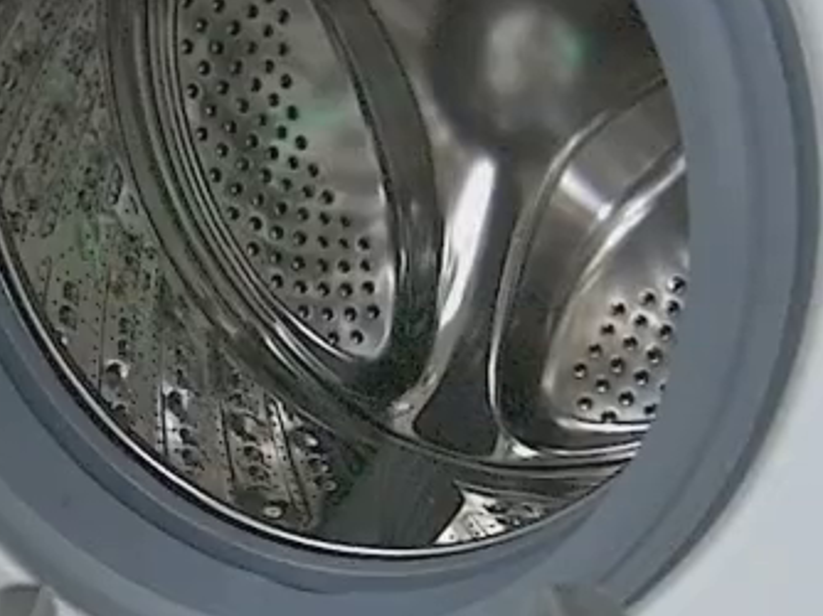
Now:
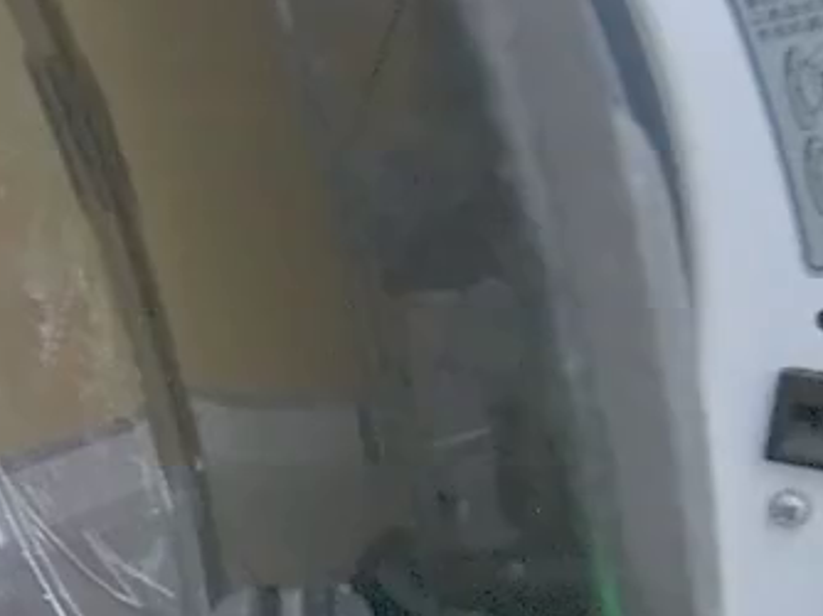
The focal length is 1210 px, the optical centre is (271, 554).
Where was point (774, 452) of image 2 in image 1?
out of view
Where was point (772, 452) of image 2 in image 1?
out of view
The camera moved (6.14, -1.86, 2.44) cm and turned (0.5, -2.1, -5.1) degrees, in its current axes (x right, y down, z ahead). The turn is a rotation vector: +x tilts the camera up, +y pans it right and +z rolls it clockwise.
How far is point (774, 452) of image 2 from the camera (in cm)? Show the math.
Match in image 1: out of view, so can't triangulate
Depth ≈ 27.0 cm
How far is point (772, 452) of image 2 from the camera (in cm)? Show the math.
Match in image 1: out of view, so can't triangulate
Depth ≈ 27.0 cm
